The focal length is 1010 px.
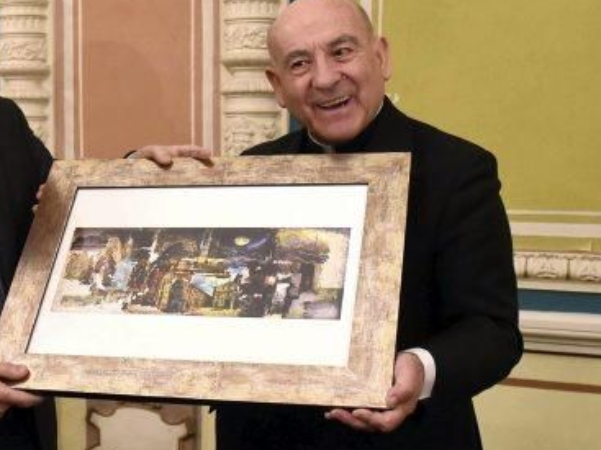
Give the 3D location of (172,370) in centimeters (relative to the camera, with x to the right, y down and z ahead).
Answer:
(-19, 22, 149)

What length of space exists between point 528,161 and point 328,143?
135 centimetres

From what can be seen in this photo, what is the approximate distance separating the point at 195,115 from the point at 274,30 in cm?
159

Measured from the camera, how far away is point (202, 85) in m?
3.24

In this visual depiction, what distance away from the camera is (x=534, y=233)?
297 cm

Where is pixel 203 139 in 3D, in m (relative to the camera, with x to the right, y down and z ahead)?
(-0.31, -0.28, 3.26)

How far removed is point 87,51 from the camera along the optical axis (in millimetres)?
3362

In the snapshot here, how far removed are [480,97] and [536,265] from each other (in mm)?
504

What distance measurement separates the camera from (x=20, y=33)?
3370 mm

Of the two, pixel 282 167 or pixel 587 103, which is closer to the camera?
pixel 282 167

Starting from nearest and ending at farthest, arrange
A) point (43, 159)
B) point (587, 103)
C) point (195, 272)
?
point (195, 272)
point (43, 159)
point (587, 103)

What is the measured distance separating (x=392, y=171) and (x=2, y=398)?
697 mm

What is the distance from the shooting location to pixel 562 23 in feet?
9.49

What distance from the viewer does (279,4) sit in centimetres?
318

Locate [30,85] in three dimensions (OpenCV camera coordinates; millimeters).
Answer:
(-926, -480, 3383)

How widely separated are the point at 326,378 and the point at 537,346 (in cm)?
167

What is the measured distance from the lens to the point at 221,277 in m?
1.60

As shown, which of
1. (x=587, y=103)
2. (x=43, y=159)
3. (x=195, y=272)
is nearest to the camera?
(x=195, y=272)

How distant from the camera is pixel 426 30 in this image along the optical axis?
301 cm

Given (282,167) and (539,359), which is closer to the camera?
(282,167)

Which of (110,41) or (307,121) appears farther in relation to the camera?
(110,41)

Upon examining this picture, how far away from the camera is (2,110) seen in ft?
6.25

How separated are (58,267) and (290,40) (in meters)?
0.54
